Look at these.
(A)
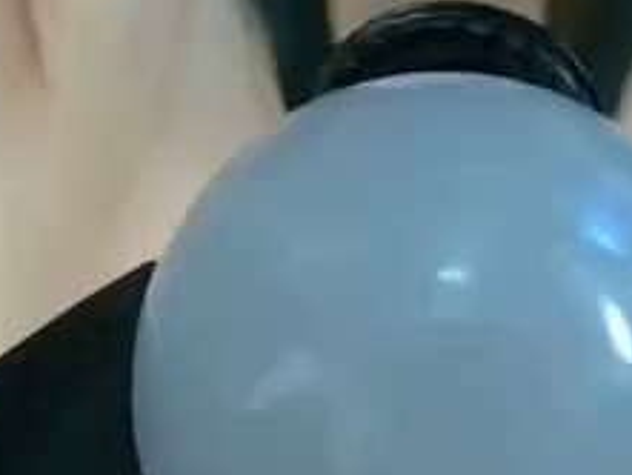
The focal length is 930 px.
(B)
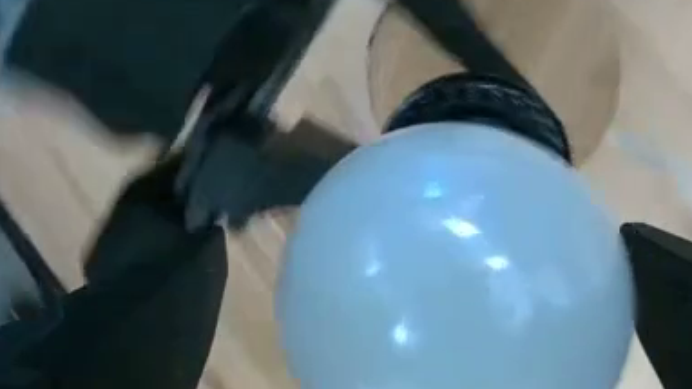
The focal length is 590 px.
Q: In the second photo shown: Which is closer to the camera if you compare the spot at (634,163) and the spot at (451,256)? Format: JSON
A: {"estimate": "spot at (451,256)"}
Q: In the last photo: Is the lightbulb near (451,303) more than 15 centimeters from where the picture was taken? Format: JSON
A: {"estimate": false}
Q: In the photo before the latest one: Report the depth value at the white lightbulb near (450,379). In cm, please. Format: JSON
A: {"estimate_cm": 8.0}
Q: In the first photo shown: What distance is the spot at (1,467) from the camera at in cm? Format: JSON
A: {"estimate_cm": 6.4}
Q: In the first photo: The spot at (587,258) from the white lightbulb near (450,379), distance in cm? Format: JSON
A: {"estimate_cm": 1.6}
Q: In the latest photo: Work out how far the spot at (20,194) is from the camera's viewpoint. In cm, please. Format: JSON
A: {"estimate_cm": 54.1}
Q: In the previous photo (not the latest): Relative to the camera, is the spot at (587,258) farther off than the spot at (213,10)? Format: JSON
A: {"estimate": false}
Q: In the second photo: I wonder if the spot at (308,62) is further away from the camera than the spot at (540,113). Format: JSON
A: {"estimate": true}
